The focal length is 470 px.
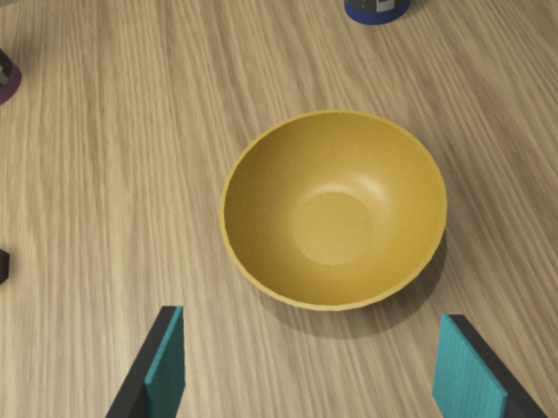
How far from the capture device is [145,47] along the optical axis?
469 millimetres

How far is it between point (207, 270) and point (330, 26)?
0.253 metres

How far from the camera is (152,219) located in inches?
14.86

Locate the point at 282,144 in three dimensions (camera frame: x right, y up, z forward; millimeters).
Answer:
(2, 47, 348)

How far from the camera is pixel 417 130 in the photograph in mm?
373

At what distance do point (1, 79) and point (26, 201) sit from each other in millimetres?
140

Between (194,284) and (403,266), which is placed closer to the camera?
(403,266)

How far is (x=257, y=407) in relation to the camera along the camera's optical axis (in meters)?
0.302

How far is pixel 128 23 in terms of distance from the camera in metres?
0.490

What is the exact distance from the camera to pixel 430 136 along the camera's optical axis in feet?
1.209

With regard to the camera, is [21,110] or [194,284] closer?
[194,284]

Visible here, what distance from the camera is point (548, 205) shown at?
0.329 m

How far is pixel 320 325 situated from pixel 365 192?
0.337 ft

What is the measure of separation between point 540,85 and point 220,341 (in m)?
0.311

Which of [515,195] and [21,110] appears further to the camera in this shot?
[21,110]

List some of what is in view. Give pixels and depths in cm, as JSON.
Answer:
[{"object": "bowl", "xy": [333, 210], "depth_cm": 35.0}]

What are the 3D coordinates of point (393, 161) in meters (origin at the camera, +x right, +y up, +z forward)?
(0.081, 0.033, 0.335)

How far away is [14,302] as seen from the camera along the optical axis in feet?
1.197
